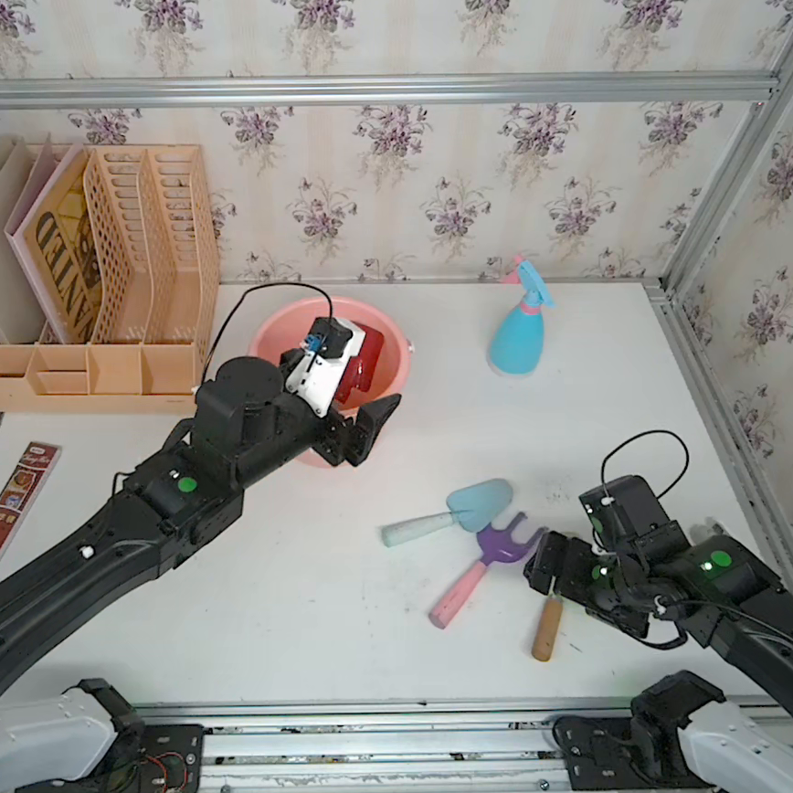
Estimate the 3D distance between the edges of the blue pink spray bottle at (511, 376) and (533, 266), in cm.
20.5
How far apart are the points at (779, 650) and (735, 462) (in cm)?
59.3
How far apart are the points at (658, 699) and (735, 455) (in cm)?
50.2
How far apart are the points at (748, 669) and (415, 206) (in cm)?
83.1
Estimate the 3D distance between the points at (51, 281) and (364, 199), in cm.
52.0
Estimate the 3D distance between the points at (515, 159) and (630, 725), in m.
0.810
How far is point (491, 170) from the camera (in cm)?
111.3
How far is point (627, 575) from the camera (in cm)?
64.1
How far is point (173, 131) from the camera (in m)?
1.049
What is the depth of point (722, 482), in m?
0.986
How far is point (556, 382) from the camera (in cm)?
110.1
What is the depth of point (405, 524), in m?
0.924
